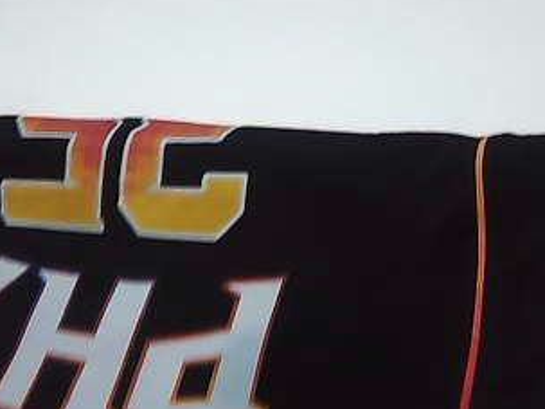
Operator: How far away from the viewer does pixel (220, 47) sit? Tell me briefly.
Robot: Roughly 43.6 cm.
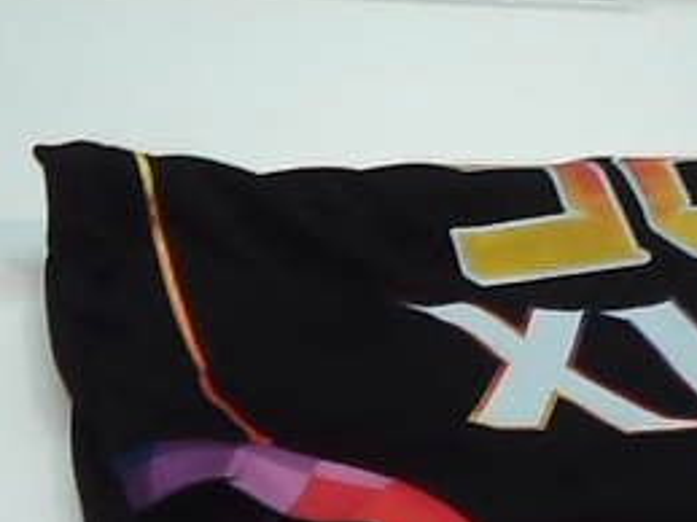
Operator: How far away from the viewer does pixel (30, 103) sit? Tell me briefly.
Robot: Roughly 49.4 cm.
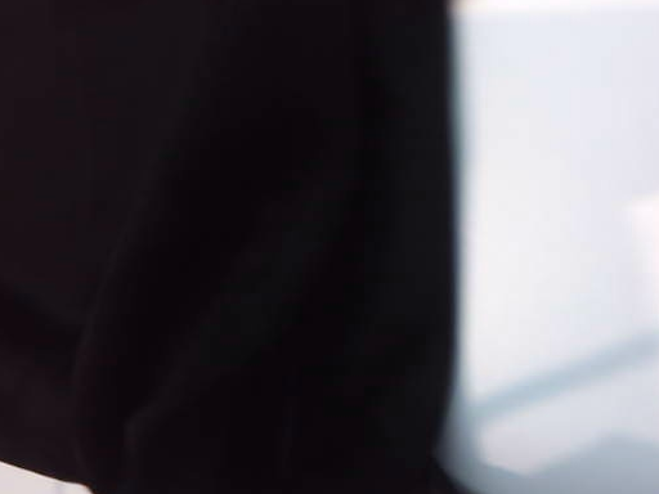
Operator: How far away from the viewer does pixel (403, 98) sit? Tell me briefly.
Robot: Roughly 10.2 cm.
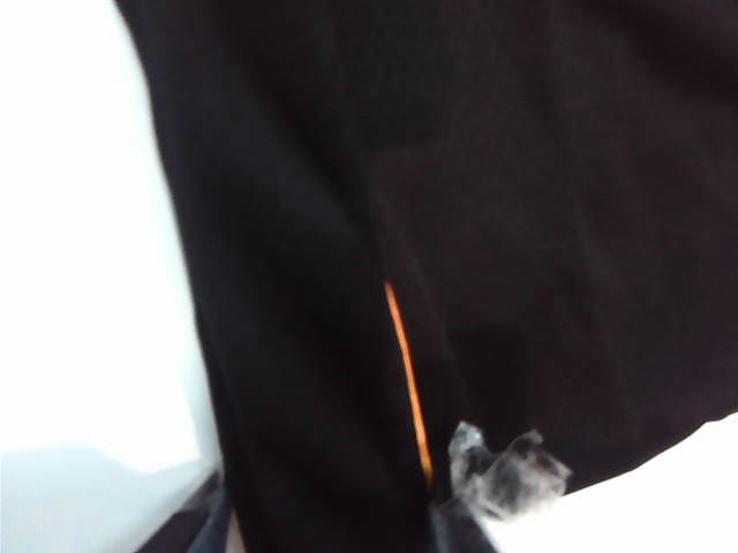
Operator: How far away from the viewer does pixel (103, 410) sit? Tell me briefly.
Robot: Roughly 9.9 cm.
